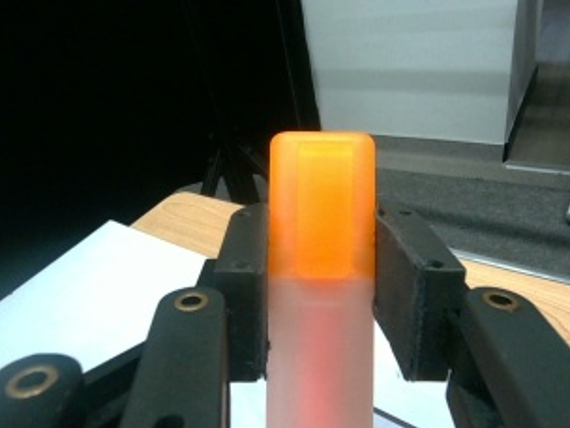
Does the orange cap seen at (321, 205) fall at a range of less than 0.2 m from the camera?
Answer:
Yes
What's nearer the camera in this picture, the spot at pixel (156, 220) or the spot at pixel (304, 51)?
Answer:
The spot at pixel (156, 220)
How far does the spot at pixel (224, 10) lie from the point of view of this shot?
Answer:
1.118 m
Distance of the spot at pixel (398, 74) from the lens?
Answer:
1.462 m
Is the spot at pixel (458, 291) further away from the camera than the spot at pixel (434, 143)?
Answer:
No
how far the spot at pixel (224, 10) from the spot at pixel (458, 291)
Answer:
1.209 m
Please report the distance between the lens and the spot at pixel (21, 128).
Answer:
0.803 m
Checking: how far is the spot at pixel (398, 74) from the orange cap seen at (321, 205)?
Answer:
1.509 m
